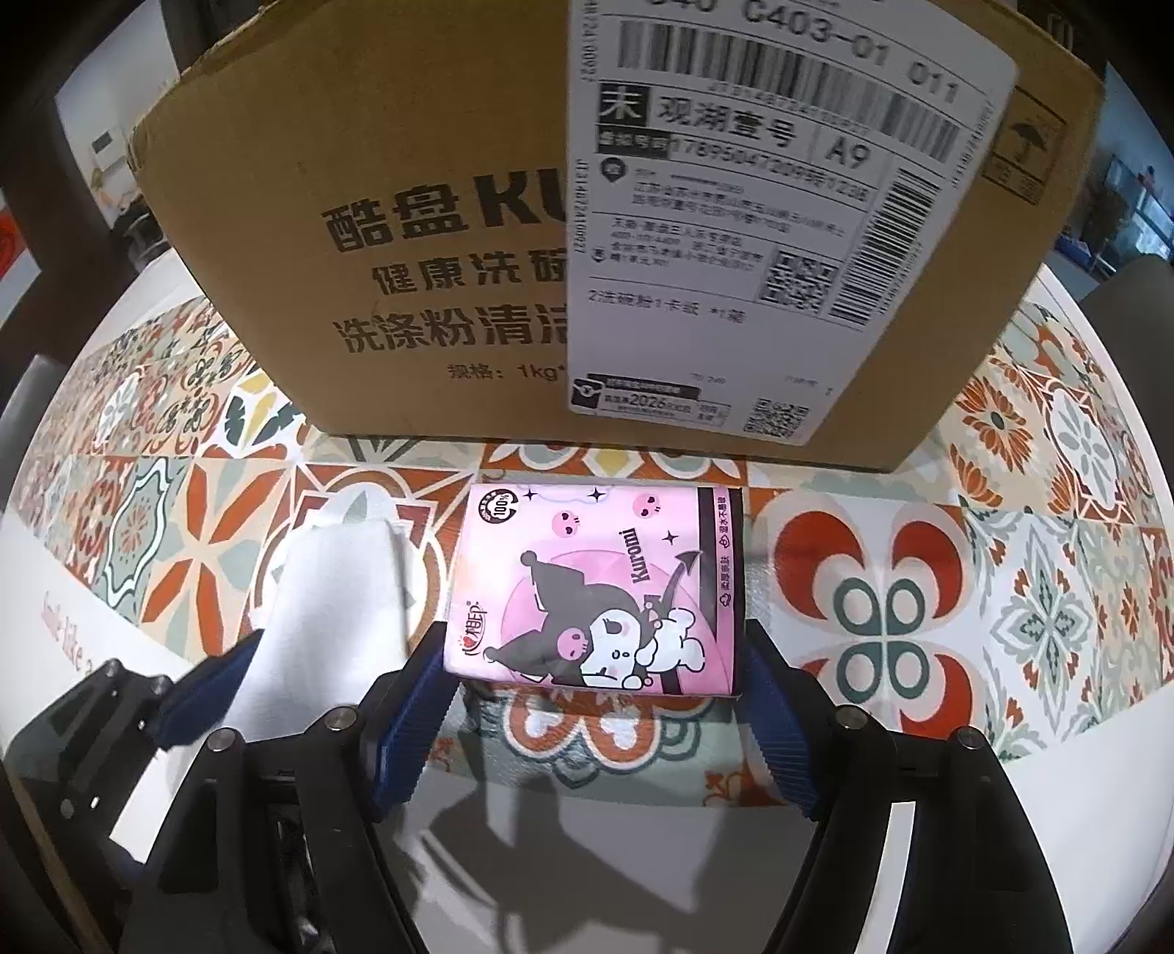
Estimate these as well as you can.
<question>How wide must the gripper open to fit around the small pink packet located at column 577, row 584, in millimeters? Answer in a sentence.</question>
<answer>Edge to edge, the small pink packet located at column 577, row 584 spans 47 mm.</answer>
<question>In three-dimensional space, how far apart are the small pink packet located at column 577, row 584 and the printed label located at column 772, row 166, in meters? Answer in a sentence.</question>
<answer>As the crow flies, the small pink packet located at column 577, row 584 to the printed label located at column 772, row 166 is 0.093 m.</answer>
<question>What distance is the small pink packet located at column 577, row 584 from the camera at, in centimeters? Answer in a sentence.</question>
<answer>The range from the camera to the small pink packet located at column 577, row 584 is 9.9 cm.</answer>
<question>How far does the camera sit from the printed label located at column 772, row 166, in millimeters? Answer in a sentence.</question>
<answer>The range from the camera to the printed label located at column 772, row 166 is 57 mm.</answer>
